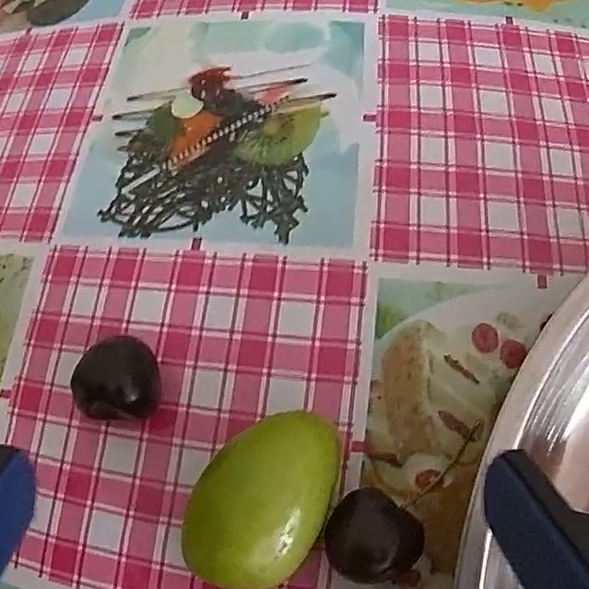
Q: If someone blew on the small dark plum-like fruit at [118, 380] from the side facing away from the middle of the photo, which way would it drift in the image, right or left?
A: right
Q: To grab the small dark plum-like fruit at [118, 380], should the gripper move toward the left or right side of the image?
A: left
